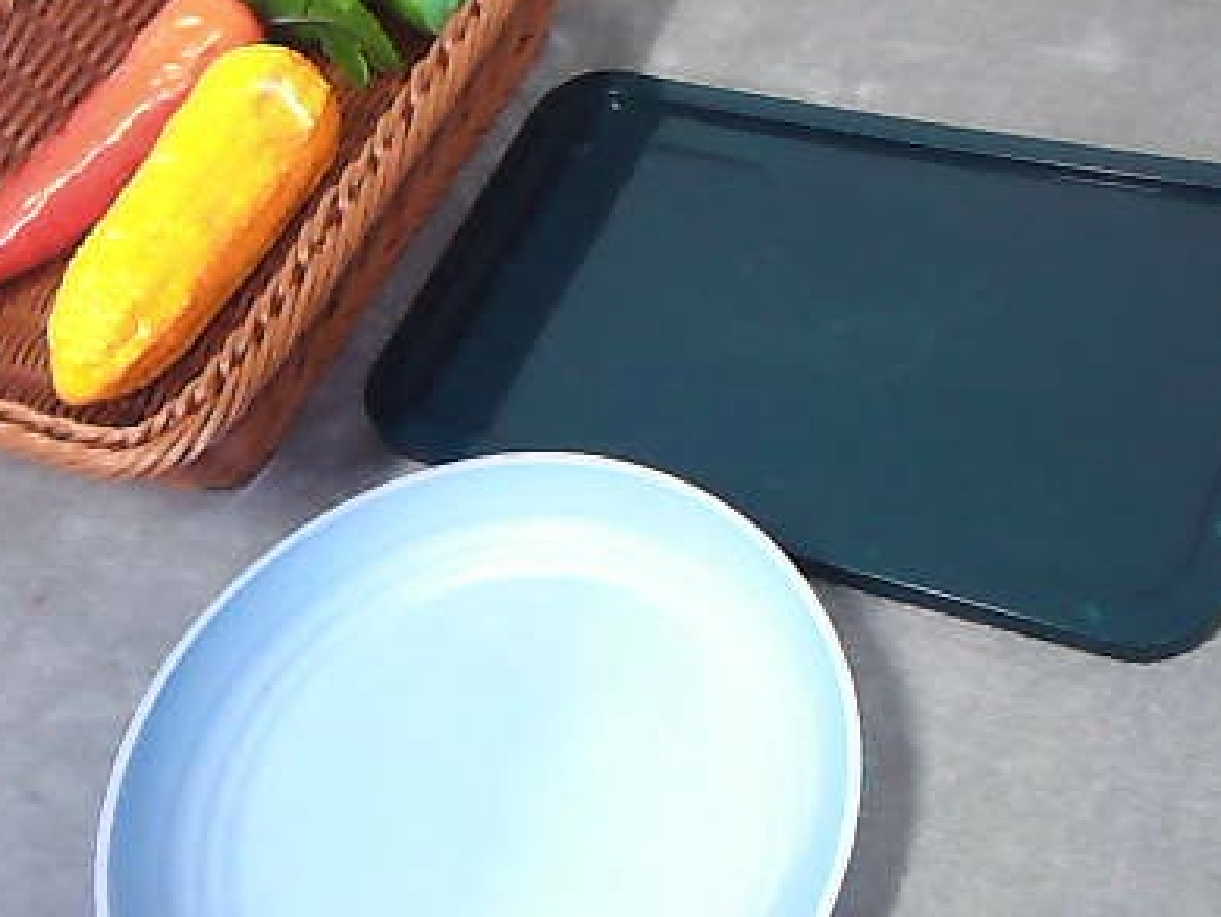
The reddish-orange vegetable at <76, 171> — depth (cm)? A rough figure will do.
47 centimetres

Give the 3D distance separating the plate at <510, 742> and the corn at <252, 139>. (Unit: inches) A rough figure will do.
8 inches

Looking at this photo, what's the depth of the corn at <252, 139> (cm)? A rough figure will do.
44 centimetres

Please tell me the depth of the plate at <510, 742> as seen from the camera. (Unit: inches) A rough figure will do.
15 inches

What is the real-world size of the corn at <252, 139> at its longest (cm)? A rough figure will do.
13 centimetres

